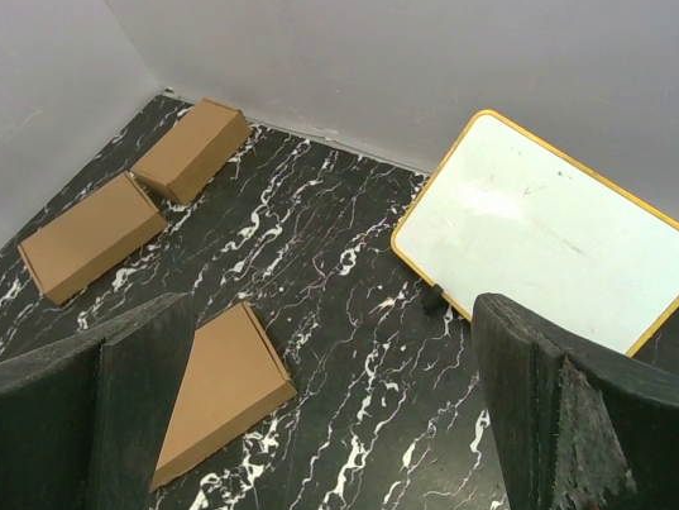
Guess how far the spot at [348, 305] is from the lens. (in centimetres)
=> Around 65.1 centimeters.
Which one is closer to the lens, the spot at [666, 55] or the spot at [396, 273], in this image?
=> The spot at [666, 55] is the nearer one.
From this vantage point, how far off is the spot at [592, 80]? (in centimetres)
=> Roughly 51.6 centimeters.
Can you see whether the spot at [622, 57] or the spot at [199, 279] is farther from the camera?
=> My answer is the spot at [199, 279].
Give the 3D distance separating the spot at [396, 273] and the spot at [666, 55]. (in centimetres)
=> 38.1 centimeters or so.
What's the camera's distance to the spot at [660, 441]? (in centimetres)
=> The depth is 6.3 centimeters.
